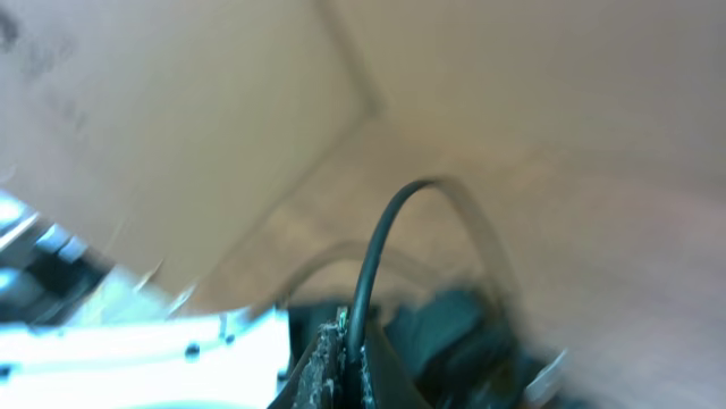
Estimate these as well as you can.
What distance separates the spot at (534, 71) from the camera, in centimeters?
54.6 centimeters
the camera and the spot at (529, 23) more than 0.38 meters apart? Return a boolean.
true
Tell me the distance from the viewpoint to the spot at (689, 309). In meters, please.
0.424 meters
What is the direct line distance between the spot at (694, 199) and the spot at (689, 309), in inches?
6.6 inches
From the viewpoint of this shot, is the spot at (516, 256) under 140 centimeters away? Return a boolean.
true
